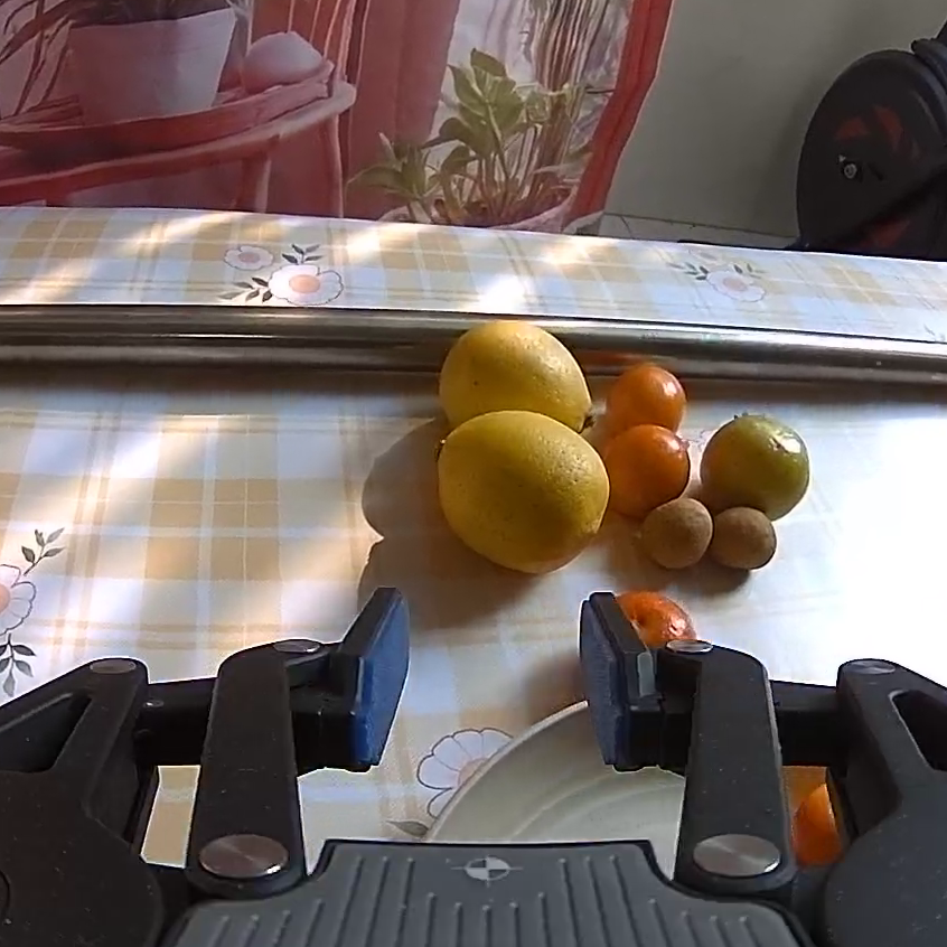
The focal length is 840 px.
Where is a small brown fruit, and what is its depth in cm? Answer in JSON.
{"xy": [675, 535], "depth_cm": 31.9}
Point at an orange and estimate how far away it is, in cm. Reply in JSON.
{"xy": [645, 459], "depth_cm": 33.5}
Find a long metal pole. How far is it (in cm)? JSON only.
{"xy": [283, 338], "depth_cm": 35.9}
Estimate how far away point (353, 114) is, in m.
0.772
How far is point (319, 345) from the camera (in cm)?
36.4
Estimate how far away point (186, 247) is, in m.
0.438
